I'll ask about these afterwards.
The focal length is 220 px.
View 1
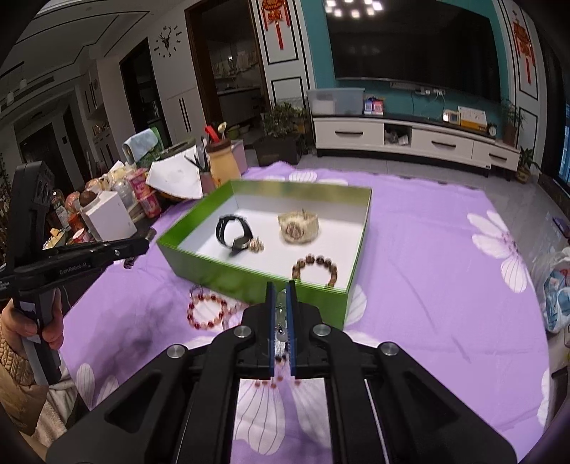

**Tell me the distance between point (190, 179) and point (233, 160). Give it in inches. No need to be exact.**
Roughly 5 inches

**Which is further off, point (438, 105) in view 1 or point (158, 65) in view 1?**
Point (158, 65) in view 1

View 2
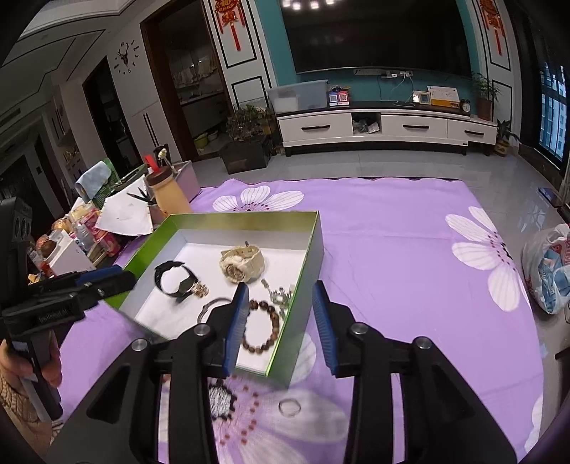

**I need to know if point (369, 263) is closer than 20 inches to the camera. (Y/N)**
Y

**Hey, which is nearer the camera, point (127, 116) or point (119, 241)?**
Point (119, 241)

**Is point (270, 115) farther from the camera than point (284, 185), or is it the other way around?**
Point (270, 115)

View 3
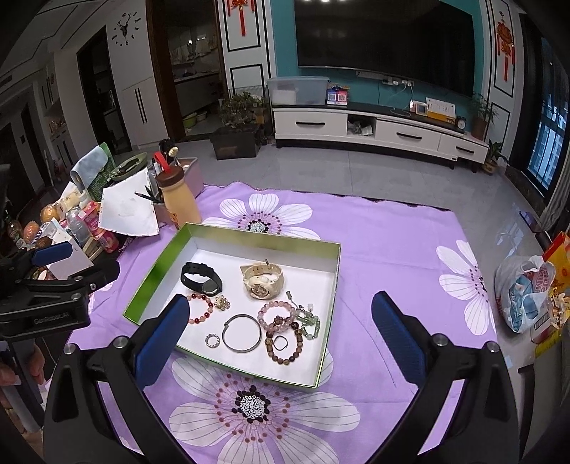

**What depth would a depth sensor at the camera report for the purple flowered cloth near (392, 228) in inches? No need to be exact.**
Roughly 17 inches

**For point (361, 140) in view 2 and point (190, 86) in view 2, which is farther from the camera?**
Point (190, 86) in view 2

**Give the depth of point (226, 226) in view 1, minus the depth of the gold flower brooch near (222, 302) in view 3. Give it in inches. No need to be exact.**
4 inches

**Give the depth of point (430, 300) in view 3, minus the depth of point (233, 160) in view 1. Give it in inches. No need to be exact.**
-8 inches

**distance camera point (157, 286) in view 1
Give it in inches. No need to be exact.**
Roughly 13 inches

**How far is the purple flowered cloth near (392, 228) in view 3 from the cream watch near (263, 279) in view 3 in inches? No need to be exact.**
Roughly 12 inches

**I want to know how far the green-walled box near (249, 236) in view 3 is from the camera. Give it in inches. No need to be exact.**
Roughly 14 inches

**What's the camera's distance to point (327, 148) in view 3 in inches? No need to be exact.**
Roughly 71 inches

